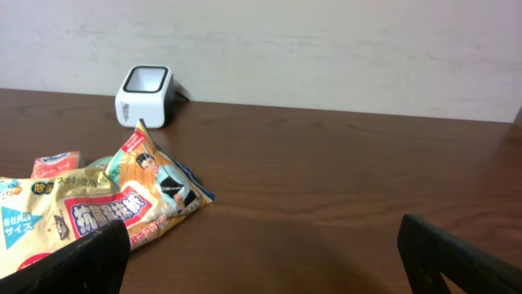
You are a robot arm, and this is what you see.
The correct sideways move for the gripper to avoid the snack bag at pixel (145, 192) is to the right.
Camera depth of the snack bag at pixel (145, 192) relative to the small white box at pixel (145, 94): closer.
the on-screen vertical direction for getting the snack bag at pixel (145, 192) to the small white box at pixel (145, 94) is up
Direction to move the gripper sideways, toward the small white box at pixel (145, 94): left.
